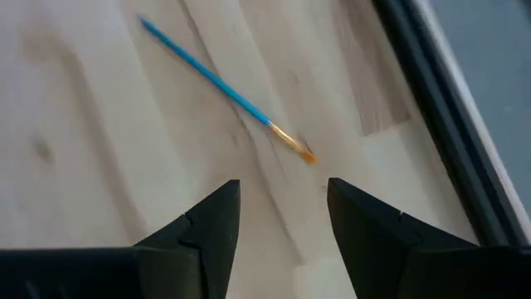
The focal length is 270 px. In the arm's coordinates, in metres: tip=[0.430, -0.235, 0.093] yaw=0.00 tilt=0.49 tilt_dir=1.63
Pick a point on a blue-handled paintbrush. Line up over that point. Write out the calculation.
Blue-handled paintbrush: pixel (207, 75)
Going straight down, the gripper lands at: (282, 188)
Offset right in the picture ≈ -0.058 m
Offset up in the picture ≈ 0.087 m
Picture right, in the arm's axes = (cos(yaw), sin(yaw)) = (cos(0.00), sin(0.00)) = (1.000, 0.000)
Picture up, in the arm's axes = (-sin(yaw), cos(yaw)) = (0.000, 1.000)
Move = offset right × picture right + offset up × picture up = -0.058 × (1.000, 0.000) + 0.087 × (0.000, 1.000) = (-0.058, 0.087) m
Target = tip + move = (0.430, -0.235) + (-0.058, 0.087) = (0.372, -0.148) m
Length of the move = √((-0.058)² + 0.087²) = 0.105 m
Lined up already (within 0.02 m)? 0.105 ≥ 0.02, so no
